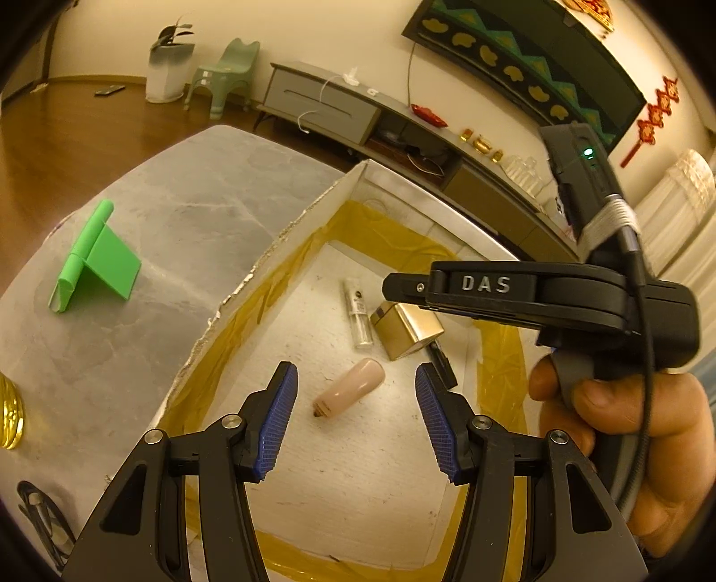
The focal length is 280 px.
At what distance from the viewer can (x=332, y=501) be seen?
0.570 feet

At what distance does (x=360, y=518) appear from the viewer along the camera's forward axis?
0.171 m

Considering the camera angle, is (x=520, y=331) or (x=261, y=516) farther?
(x=520, y=331)

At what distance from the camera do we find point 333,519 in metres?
0.164

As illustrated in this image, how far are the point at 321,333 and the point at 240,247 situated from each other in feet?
0.425

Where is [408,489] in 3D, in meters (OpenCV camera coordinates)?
(0.049, 0.172, 0.200)

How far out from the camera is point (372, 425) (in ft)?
0.743

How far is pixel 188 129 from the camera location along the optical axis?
1.177m

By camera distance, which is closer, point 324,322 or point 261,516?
point 261,516

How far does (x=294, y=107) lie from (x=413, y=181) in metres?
0.766

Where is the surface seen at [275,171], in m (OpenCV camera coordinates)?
(-0.122, -0.194, 0.386)

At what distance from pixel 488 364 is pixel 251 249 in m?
0.288

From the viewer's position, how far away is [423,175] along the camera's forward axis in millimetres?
1371

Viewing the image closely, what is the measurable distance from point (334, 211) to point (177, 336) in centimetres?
18.3

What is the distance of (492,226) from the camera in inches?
55.39

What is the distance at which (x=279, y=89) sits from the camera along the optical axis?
1136 millimetres

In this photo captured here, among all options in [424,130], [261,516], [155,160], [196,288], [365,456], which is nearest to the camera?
[261,516]

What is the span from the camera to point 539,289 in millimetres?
80

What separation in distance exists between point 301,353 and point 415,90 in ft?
5.502

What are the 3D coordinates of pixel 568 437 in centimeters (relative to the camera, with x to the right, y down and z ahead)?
(7.0, 4.6, 6.1)

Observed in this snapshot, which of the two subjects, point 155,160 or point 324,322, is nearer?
point 324,322

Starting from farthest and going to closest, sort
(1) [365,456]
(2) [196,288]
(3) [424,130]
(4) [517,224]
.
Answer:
(4) [517,224] → (3) [424,130] → (2) [196,288] → (1) [365,456]

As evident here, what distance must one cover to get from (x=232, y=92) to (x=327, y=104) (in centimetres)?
80.1
